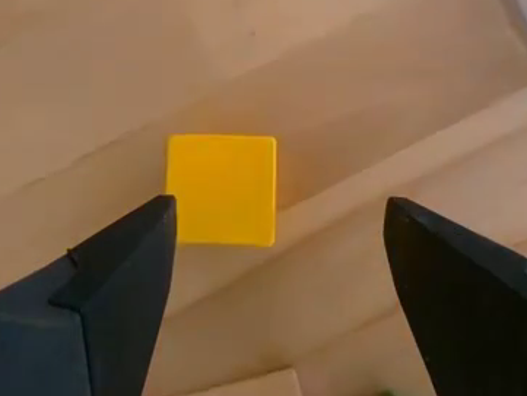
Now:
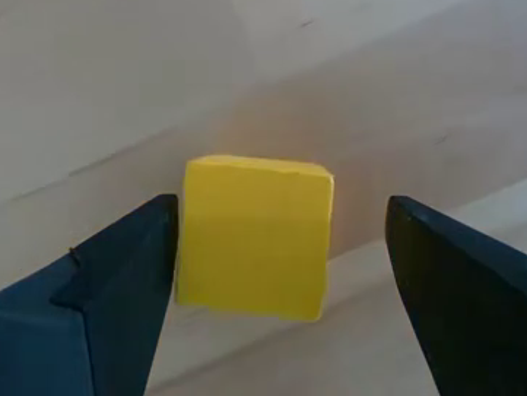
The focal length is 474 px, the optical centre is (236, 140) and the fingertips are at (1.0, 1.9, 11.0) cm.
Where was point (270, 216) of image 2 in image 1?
[232, 174]
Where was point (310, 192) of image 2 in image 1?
[259, 153]
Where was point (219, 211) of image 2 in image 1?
[195, 173]
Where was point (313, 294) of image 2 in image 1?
[265, 224]
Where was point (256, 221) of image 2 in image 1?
[222, 178]
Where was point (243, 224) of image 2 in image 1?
[213, 181]
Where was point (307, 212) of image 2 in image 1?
[259, 168]
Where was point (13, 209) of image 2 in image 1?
[28, 194]
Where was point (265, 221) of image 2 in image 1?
[229, 178]
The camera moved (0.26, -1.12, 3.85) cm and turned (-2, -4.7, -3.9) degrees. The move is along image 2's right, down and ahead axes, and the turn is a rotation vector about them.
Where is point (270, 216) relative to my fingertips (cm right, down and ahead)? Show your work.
In image 1: (232, 174)
Lens distortion: small
With the camera's turn undone = (232, 174) rotated by (2, 4.7, 3.9) degrees = (269, 158)
Disparity in y = 158 - 216 = -58 px
Pixels from centre = 158 - 140 = 18 px
Depth = (focal length * move down - pixels from centre * move ahead) / disparity = (474 * (-1.12) - 18 * 3.85) / (-58) = (-530.88 - 69.3) / (-58) = -600.18 / (-58) = 10.3 cm
Right of the camera = (x - centre x) * depth / focal length = (270 - 236) * 10.3 / 474 = 0.7 cm
Down from the camera = (y - centre y) * depth / focal length = (216 - 140) * 10.3 / 474 = 1.7 cm
Offset = (right, down, depth) - fingertips = (0.7, 1.7, 10.3) - (1.0, 1.9, 11.0) = (-0.3, -0.2, -0.7) cm
Between the fingers? yes
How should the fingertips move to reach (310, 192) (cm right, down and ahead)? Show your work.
In image 1: (259, 153)
Lens distortion: small
With the camera's turn undone = (259, 153) rotated by (2, 4.7, 3.9) degrees = (298, 139)
Disparity in y = 139 - 192 = -53 px
Pixels from centre = 139 - 140 = -1 px
Depth = (focal length * move down - pixels from centre * move ahead) / disparity = (474 * (-1.12) - (-1) * 3.85) / (-53) = (-530.88 - (-3.85)) / (-53) = -527.03 / (-53) = 9.9 cm
Right of the camera = (x - centre x) * depth / focal length = (310 - 236) * 9.9 / 474 = 1.5 cm
Down from the camera = (y - centre y) * depth / focal length = (192 - 140) * 9.9 / 474 = 1.1 cm
Offset = (right, down, depth) - fingertips = (1.5, 1.1, 9.9) - (1.0, 1.9, 11.0) = (0.5, -0.8, -1.1) cm
Between the fingers? maybe
